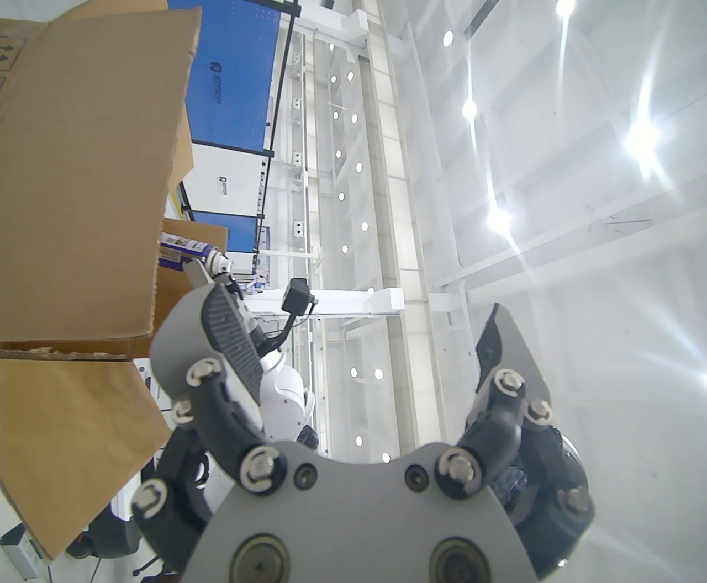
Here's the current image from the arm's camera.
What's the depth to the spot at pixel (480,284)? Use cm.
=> 455.9 centimeters from the camera.
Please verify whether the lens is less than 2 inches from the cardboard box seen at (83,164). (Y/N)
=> N
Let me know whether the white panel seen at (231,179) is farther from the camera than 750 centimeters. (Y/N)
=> N
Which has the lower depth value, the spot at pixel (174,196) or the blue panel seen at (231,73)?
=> the blue panel seen at (231,73)
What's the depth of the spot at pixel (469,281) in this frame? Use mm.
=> It's 4753 millimeters away.
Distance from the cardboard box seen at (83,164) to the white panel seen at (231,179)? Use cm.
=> Somewhere around 370.9 centimeters.
